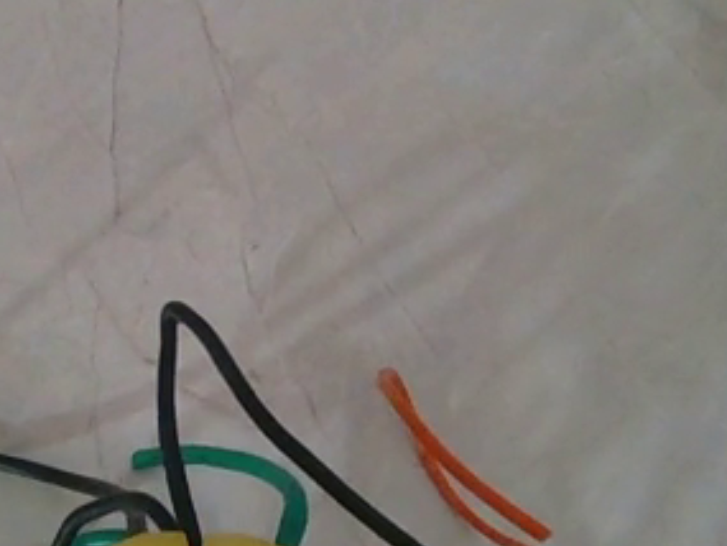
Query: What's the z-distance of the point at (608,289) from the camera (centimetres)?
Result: I'd estimate 20.3 centimetres.
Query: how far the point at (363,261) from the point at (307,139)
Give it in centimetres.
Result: Looks like 2.8 centimetres.
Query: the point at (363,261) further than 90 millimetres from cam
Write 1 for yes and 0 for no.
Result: 1
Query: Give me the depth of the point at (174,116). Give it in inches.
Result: It's about 7.6 inches away.
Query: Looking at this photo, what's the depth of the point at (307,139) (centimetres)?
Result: About 19.9 centimetres from the camera.
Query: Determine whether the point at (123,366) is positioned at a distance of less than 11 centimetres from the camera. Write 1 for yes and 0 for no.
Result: 0
